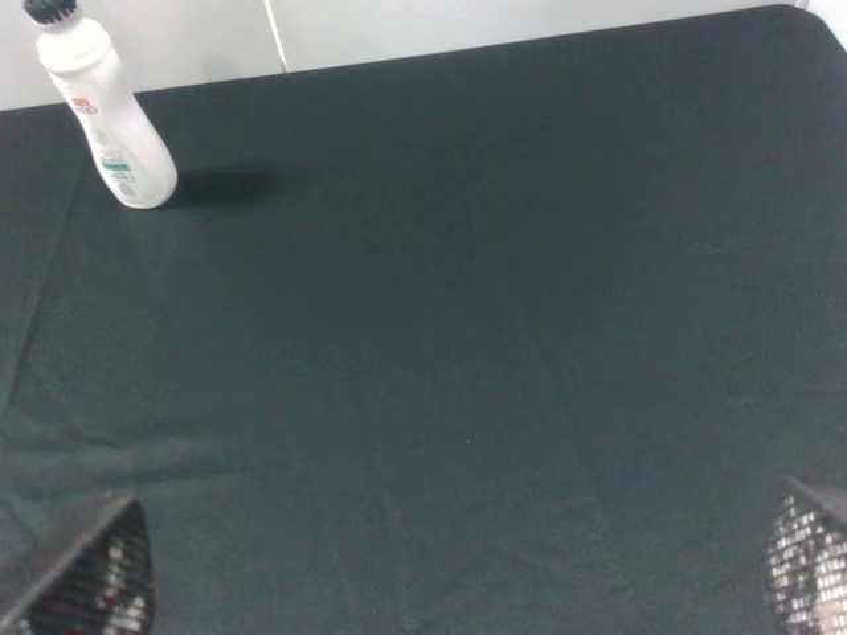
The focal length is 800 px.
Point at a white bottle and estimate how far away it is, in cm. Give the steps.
Pixel: (106, 126)
Opposite edges: (72, 113), (128, 84)
Size in the image = sqrt((128 - 72)^2 + (113 - 84)^2) = 63 px
Actual size: about 3.7 cm
Depth = focal length * actual size / size in the image = 800 * 3.7 / 63 = 47.0 cm
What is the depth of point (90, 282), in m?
0.518
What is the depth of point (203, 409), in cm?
45.1
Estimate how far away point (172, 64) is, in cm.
64.9
